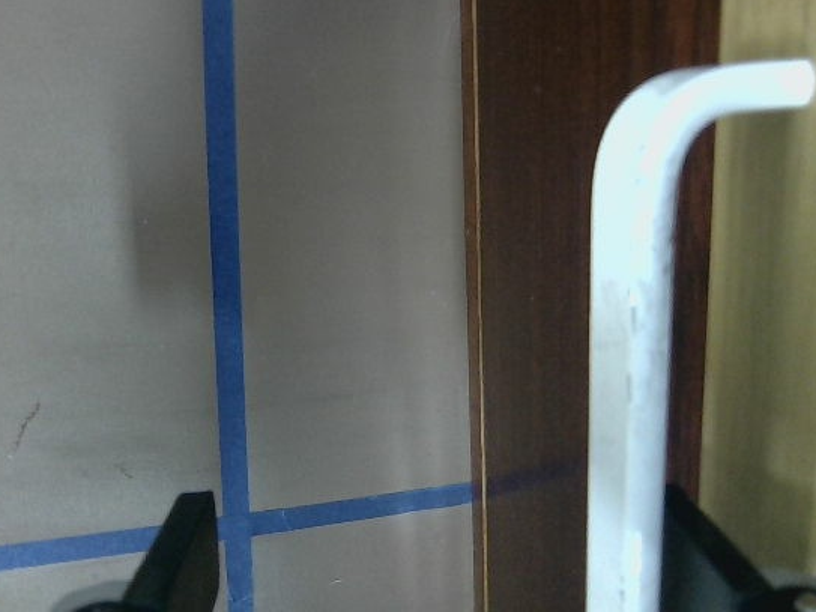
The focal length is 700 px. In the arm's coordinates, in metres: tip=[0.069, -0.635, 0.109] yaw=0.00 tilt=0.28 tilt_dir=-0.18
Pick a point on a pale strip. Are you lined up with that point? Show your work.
Pale strip: pixel (788, 265)
Where the gripper would land: (324, 359)
Offset right in the image: about 0.052 m
Offset up in the image: about 0.060 m
Image right, in the arm's axes = (cos(yaw), sin(yaw)) = (cos(0.00), sin(0.00)) = (1.000, 0.000)
Image up, in the arm's axes = (-sin(yaw), cos(yaw)) = (0.000, 1.000)
Move = offset right * image right + offset up * image up = 0.052 * (1.000, 0.000) + 0.060 * (0.000, 1.000) = (0.052, 0.060) m
Goal = tip + move = (0.069, -0.635) + (0.052, 0.060) = (0.121, -0.575) m
Length of the move = sqrt(0.052^2 + 0.060^2) = 0.079 m
Lined up (within 0.02 m)? 0.079 >= 0.02, so no
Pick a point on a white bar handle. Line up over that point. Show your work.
White bar handle: pixel (628, 342)
Where the gripper would land: (324, 359)
Offset right in the image: about 0.021 m
Offset up in the image: about 0.049 m
Image right, in the arm's axes = (cos(yaw), sin(yaw)) = (cos(0.00), sin(0.00)) = (1.000, 0.000)
Image up, in the arm's axes = (-sin(yaw), cos(yaw)) = (0.000, 1.000)
Move = offset right * image right + offset up * image up = 0.021 * (1.000, 0.000) + 0.049 * (0.000, 1.000) = (0.021, 0.049) m
Goal = tip + move = (0.069, -0.635) + (0.021, 0.049) = (0.090, -0.586) m
Length of the move = sqrt(0.021^2 + 0.049^2) = 0.053 m
Lined up already (within 0.02 m)? 0.053 >= 0.02, so no
